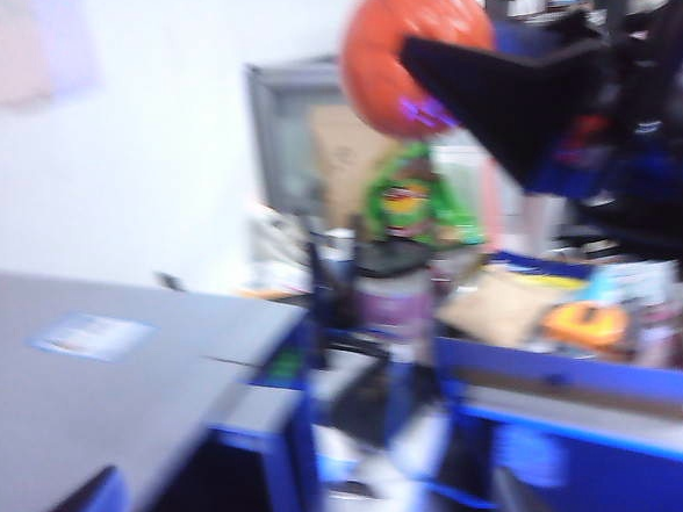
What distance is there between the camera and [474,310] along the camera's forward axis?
707mm

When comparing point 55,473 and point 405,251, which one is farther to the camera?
point 405,251

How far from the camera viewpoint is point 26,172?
23.95 inches

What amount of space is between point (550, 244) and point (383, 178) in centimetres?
35.1

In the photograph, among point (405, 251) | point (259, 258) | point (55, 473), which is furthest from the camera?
point (259, 258)

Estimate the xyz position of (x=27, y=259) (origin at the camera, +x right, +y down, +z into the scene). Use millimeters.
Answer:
(-360, 4, 619)

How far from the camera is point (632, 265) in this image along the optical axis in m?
0.801

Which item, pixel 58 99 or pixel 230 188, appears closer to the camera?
pixel 58 99

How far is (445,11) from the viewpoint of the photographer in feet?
0.752

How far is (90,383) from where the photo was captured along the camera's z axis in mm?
311

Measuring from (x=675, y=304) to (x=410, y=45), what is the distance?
2.121 ft

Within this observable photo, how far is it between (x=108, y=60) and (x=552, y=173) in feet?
2.151

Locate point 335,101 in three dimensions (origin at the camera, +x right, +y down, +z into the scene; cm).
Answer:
(-1.3, -31.5, 108.1)

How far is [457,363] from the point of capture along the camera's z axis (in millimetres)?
675

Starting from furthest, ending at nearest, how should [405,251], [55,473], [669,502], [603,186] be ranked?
[405,251]
[669,502]
[55,473]
[603,186]

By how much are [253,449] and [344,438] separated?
0.296 metres

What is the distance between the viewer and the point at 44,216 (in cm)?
63.3

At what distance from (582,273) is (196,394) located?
661mm

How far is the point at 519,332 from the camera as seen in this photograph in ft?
2.224

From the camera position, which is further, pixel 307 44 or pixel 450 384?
pixel 307 44

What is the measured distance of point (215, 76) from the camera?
34.79 inches

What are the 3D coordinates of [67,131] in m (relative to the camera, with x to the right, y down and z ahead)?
(-0.328, -0.149, 0.650)

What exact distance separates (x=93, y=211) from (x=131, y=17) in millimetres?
265
